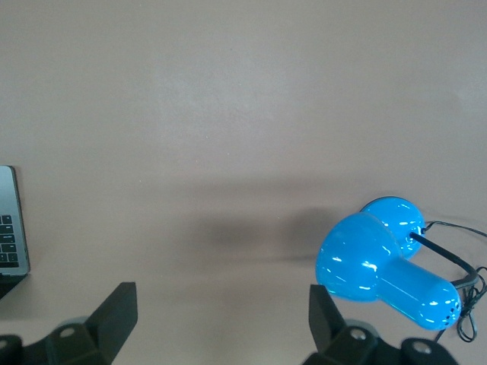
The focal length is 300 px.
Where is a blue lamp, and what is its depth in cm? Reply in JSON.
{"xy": [362, 264], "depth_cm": 32.7}
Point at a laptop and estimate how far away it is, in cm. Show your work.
Location: (14, 258)
Edges: (14, 171), (14, 285)
Size in pixels = 285 - 171 = 114 px
Physical size: about 21.4 cm
Distance = focal length * physical size / size in pixels = 300 * 21.4 / 114 = 56.3 cm
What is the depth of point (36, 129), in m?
0.52
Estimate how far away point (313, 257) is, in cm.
57.5
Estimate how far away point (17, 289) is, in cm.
57.1
